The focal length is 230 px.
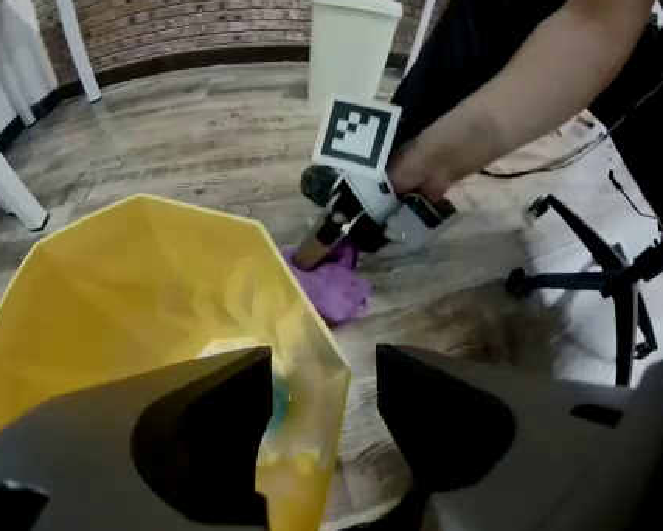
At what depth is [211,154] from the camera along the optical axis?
0.567 meters

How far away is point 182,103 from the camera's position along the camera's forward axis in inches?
27.44

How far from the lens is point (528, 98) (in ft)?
0.456

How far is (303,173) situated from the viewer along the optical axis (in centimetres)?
52.1

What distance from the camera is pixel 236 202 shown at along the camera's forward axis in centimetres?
49.6

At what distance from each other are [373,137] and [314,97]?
739 millimetres

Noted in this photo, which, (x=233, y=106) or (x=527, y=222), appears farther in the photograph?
(x=233, y=106)

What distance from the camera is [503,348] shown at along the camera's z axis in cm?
42.2

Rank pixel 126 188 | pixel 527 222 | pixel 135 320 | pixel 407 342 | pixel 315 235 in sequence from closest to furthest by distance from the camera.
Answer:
pixel 135 320, pixel 315 235, pixel 407 342, pixel 126 188, pixel 527 222

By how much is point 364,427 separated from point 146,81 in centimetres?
162.8

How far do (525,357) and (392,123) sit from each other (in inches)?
21.74

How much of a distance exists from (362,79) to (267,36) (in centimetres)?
76.3

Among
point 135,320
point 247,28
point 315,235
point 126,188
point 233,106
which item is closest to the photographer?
point 135,320

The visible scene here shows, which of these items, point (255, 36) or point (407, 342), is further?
point (255, 36)

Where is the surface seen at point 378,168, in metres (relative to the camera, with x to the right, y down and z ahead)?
(0.040, -0.081, 0.183)

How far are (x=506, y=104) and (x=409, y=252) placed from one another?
0.366 meters

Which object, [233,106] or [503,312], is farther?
[233,106]

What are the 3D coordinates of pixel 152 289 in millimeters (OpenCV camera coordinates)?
(-126, 20, 143)

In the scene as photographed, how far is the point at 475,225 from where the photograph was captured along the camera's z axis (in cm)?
57.1

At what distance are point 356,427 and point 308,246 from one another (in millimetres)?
296

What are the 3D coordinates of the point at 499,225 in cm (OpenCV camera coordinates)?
(48.6, -10.3, 58.9)

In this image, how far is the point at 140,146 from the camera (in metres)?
0.552

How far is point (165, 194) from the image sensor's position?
480 millimetres
